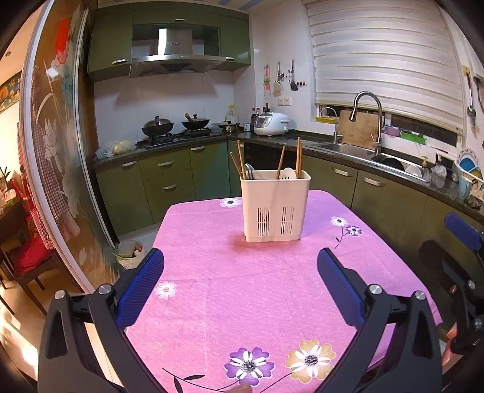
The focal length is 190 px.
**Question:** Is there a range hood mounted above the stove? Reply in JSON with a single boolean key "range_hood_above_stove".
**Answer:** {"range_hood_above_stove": true}

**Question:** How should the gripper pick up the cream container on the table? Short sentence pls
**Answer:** Grip it gently by its sides and keep it upright so the utensils don't spill out.

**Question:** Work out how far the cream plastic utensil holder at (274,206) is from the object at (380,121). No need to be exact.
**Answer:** 1.14 m

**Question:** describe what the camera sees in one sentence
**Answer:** A kitchen with green cabinets and a dark countertop, with a pink flowered table surface in front holding a cream container of utensils, and black and blue gripper parts in the foreground.

